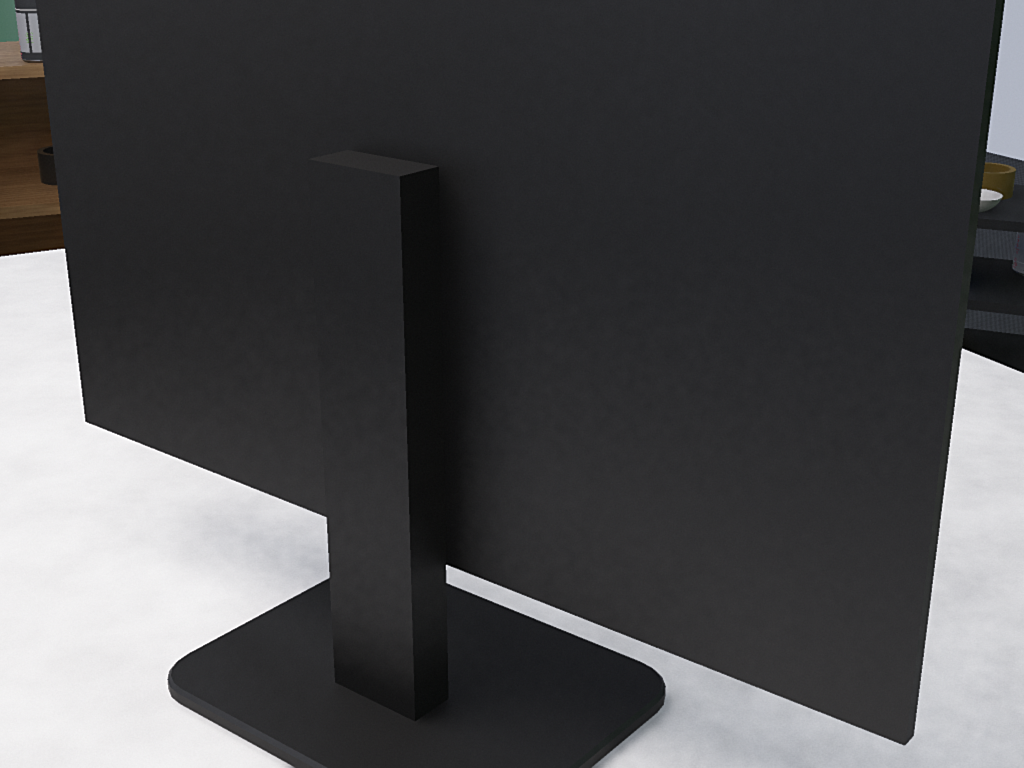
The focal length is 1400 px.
Question: Depth to the monitor near (x=537, y=340), please. Tell me briefly.
Answer: Somewhere near 60.0cm.

Question: How far back from the lens is point (x=37, y=266)? Answer in a sentence.
Answer: It's roughly 145.2cm from the lens.

Question: What's the distance from my viewpoint to point (x=358, y=54)? Answer in a sentence.
Answer: Its depth is about 61.8cm.

Question: which one is more distant point (x=745, y=149) or point (x=262, y=629)
Tell me briefly.
Answer: Point (x=262, y=629).

Question: Checking: how far is point (x=64, y=698) from my camera right now? Tell me briefly.
Answer: 72.0cm or so.

